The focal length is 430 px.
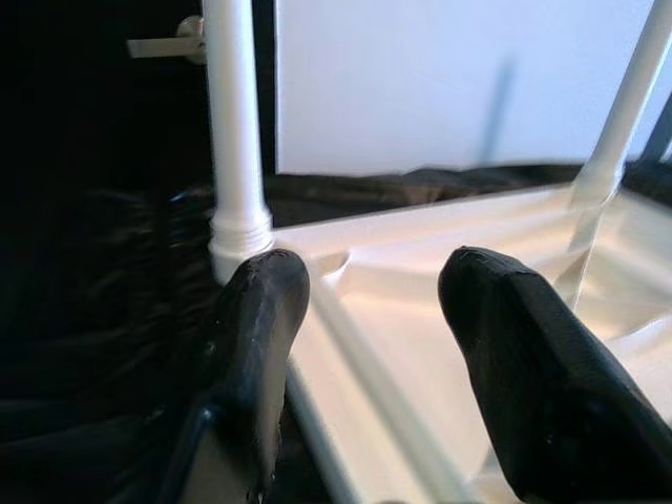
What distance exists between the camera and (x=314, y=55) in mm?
589

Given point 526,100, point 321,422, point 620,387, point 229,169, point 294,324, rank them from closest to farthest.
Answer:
point 620,387
point 294,324
point 321,422
point 229,169
point 526,100

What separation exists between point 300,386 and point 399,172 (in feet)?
1.701

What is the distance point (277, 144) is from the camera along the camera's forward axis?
1.954 feet

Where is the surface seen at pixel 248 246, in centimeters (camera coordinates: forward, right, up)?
(35.5, -7.6, 0.4)

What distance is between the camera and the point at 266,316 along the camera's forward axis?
71mm

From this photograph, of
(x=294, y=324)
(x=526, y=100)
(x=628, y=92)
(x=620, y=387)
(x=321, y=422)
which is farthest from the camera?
(x=526, y=100)

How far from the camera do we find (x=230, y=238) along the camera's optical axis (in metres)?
0.351

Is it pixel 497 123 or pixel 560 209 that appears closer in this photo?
pixel 560 209

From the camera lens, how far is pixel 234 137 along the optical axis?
319 mm

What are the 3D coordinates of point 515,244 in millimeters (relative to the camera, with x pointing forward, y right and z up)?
(454, 184, 8)

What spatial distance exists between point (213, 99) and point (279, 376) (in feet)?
0.914

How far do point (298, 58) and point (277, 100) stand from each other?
0.062m

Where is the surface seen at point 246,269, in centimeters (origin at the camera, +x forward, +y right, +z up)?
(8.6, -1.9, -0.4)

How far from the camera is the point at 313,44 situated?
1.909ft

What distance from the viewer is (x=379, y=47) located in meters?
0.613

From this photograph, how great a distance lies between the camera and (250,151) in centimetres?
33.2

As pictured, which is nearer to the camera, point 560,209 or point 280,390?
point 280,390

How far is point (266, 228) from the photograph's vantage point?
36.4 cm

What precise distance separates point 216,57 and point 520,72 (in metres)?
0.598

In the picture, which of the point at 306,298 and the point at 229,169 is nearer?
the point at 306,298

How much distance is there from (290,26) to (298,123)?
0.125 metres

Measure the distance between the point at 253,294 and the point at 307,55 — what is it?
1.908 feet
